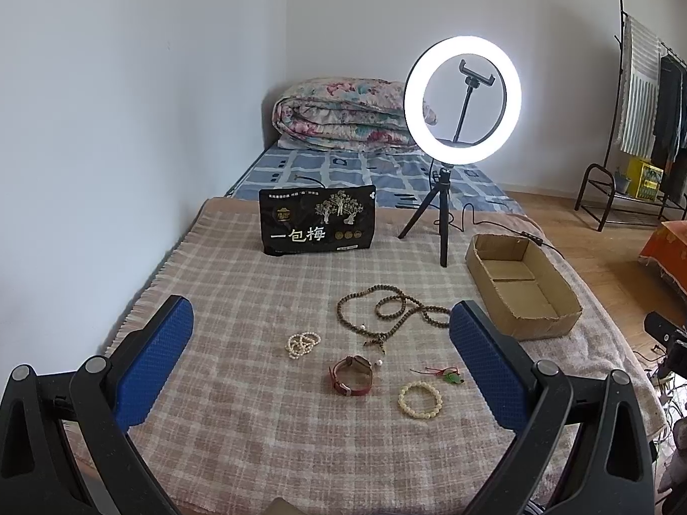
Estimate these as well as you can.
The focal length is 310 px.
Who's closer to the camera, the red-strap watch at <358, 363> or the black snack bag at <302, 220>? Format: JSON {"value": "red-strap watch"}
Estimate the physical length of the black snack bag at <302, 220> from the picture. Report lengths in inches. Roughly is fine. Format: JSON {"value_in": 9}
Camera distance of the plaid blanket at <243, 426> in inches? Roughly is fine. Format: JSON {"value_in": 12}
